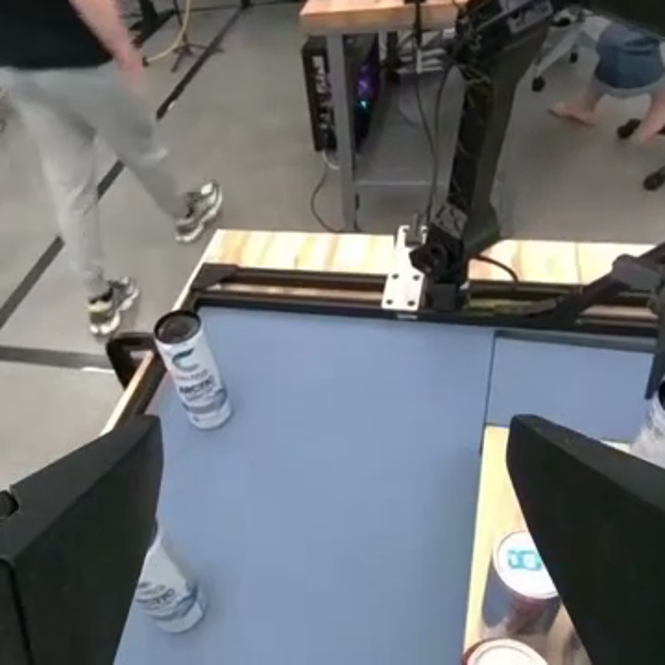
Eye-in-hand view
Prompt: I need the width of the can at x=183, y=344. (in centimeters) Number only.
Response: 5.2

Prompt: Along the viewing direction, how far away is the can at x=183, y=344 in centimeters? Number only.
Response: 64.4

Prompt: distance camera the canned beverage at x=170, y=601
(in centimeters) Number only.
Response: 53.6

